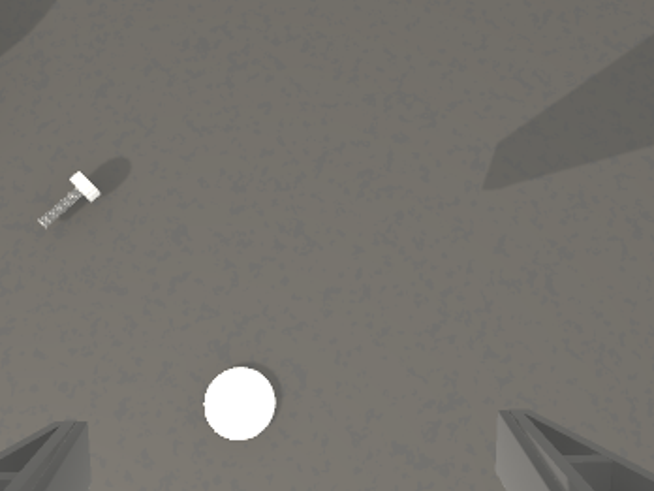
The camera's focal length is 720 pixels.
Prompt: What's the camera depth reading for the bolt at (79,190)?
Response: about 220 millimetres

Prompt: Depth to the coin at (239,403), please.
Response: about 206 millimetres

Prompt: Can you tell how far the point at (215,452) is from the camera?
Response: about 204 millimetres

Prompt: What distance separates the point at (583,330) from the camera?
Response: about 215 millimetres

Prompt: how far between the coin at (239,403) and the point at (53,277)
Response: about 69 millimetres

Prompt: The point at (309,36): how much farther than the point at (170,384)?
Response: about 35 millimetres

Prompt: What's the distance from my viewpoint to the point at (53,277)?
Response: about 219 millimetres

